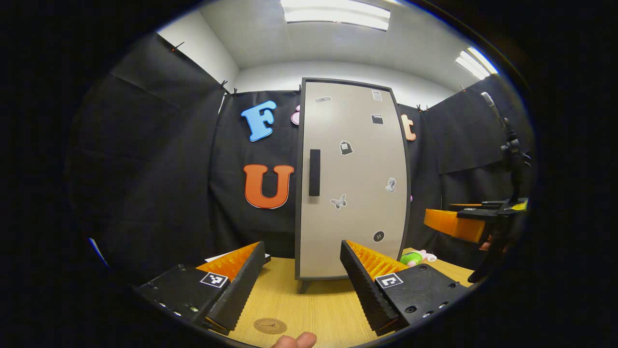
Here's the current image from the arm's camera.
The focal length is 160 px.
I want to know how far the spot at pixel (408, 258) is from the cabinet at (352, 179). 51.7 centimetres
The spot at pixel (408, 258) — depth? 47.6 centimetres
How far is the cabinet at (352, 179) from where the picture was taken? 44.4 centimetres
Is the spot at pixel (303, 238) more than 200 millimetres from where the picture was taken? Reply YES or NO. YES
